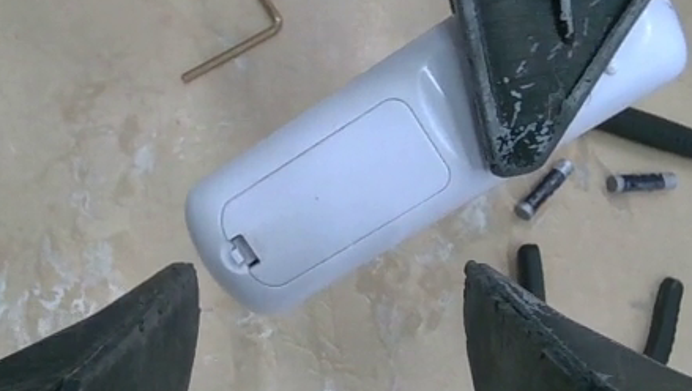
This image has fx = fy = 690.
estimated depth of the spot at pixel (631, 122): 15 in
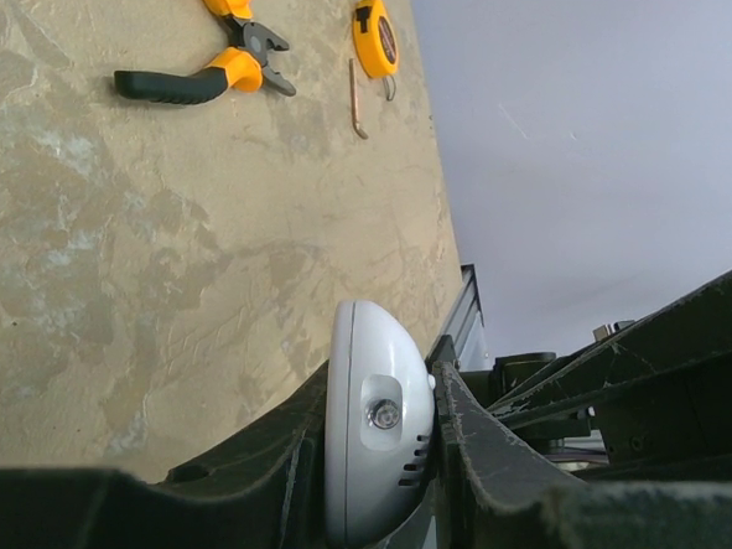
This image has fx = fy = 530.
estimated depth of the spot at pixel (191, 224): 10 in
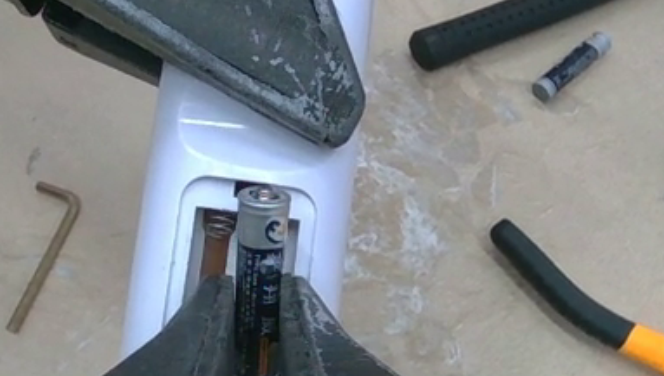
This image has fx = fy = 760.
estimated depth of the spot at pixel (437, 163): 13 in
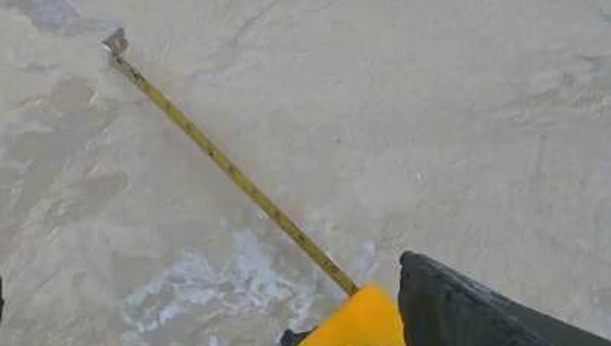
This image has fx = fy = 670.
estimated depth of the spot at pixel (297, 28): 10 in
